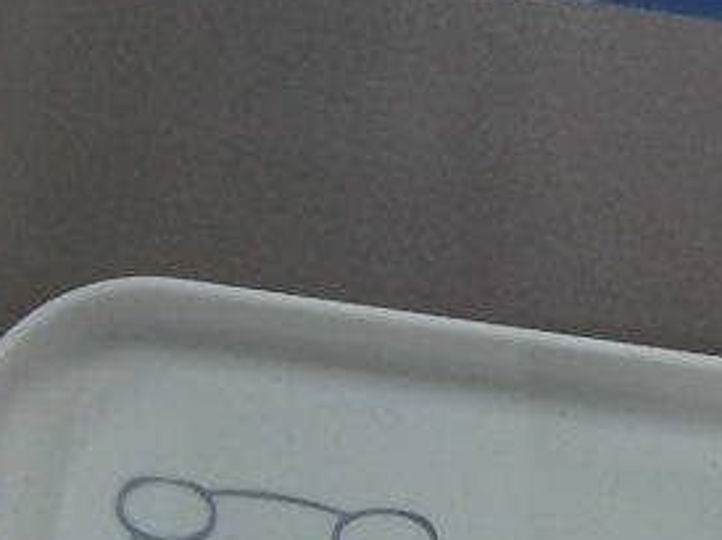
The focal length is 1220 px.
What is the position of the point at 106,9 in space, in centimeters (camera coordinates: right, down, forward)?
(-5.2, -5.4, 25.5)

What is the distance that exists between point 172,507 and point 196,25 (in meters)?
0.098

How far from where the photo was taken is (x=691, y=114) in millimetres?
250

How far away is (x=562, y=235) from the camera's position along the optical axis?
0.803ft

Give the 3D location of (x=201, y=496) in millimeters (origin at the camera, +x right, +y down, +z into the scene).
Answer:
(-30, 43, 231)

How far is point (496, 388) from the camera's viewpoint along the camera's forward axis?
0.234m

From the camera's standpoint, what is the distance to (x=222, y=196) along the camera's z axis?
24.7cm

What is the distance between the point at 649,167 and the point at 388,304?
0.200ft

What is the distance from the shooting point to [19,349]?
23.0 centimetres

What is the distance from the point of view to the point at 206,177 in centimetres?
24.8

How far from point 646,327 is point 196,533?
0.096 metres

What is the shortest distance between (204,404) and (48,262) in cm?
4.3

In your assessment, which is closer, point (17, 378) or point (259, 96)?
point (17, 378)

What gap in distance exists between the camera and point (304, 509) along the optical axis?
230 mm

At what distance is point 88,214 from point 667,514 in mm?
128

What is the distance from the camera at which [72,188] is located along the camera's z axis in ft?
0.811

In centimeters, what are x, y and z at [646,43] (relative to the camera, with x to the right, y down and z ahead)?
(6.0, -4.8, 25.3)

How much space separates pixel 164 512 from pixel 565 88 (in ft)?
0.384

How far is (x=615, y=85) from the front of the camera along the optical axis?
9.90 inches
